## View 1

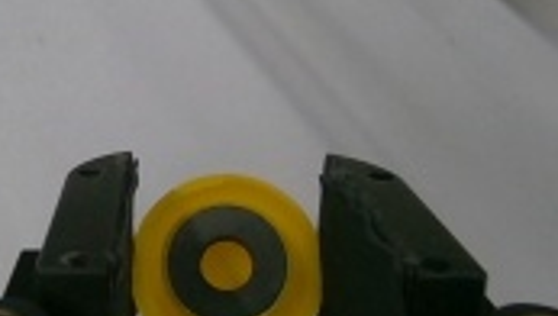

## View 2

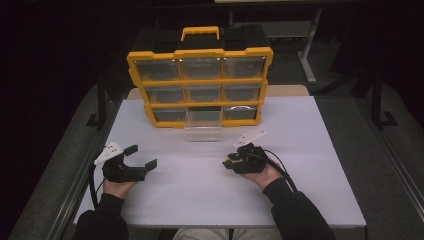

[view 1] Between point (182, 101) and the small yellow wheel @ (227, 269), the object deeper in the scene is point (182, 101).
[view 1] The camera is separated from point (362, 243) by 8 cm.
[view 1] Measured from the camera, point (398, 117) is 17 cm away.
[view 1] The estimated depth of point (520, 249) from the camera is 16 cm.
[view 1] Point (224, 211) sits 9 cm from the camera.
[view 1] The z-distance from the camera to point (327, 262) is 9 cm.
